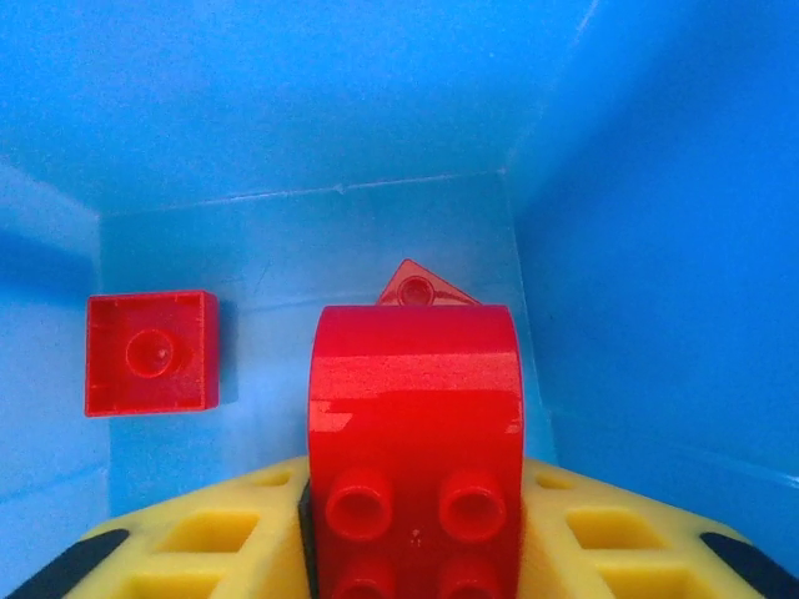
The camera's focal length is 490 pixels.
Up or down in my own frame, to aim at the red brick at pixel (x=415, y=399)?
The gripper should go up.

